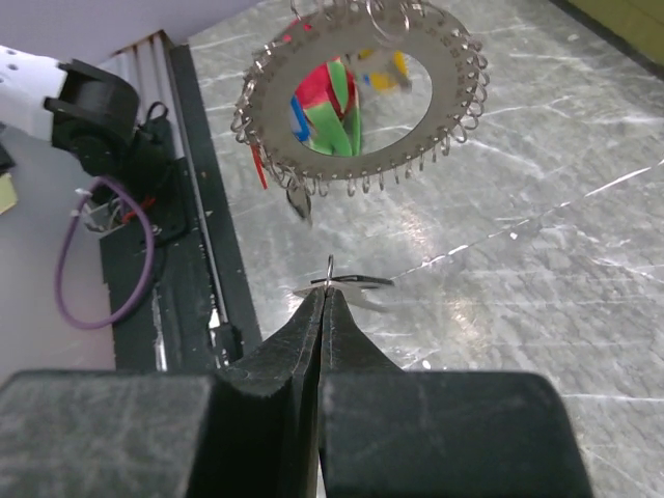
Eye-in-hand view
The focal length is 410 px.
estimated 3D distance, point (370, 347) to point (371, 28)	15.3 centimeters
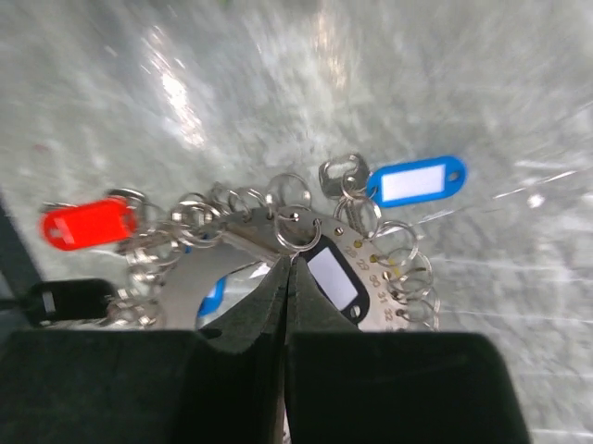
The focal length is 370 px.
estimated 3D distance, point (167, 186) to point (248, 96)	6.0 centimeters
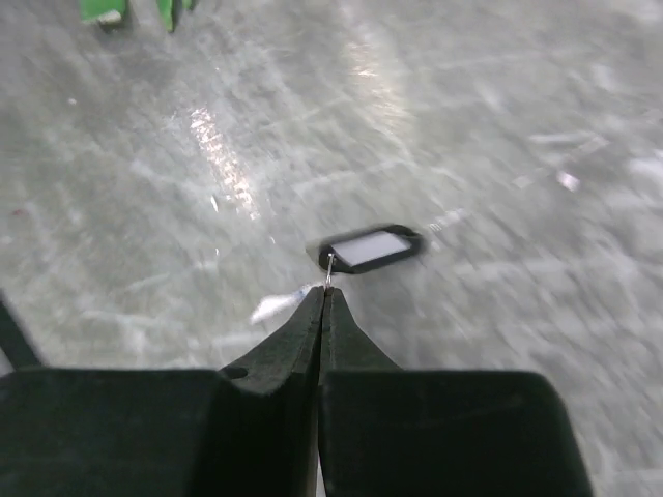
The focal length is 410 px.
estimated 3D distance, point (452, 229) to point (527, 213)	3.2 centimeters
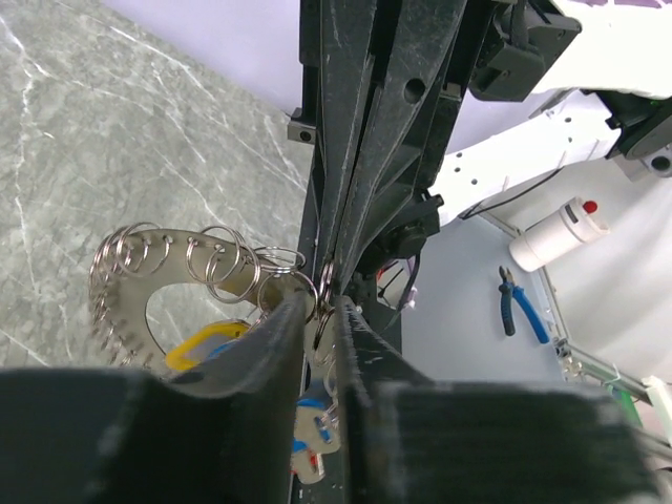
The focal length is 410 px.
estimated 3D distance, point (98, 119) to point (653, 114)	56.2 centimeters
